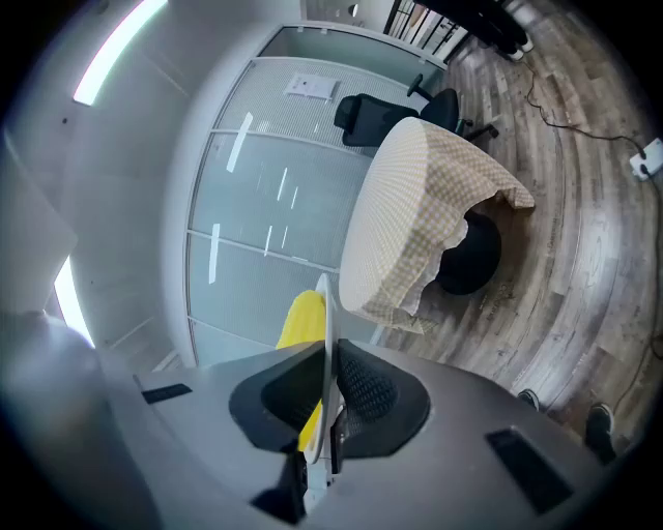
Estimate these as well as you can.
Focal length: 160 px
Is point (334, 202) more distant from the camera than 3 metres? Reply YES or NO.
NO
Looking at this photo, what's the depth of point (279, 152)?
Point (279, 152) lies at roughly 1.20 metres from the camera.
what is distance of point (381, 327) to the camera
The distance between the lens and point (381, 327) is 1.59 metres.
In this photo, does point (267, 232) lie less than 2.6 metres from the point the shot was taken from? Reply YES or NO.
YES
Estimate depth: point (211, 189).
Measured from the camera, point (211, 189) is 1.24 metres away.
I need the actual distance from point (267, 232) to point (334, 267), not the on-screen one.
Straight-line distance, point (267, 232) to point (334, 267): 0.70 metres.
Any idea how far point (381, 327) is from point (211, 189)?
The real-world distance between point (381, 327) and point (211, 189) is approximately 2.26 metres.
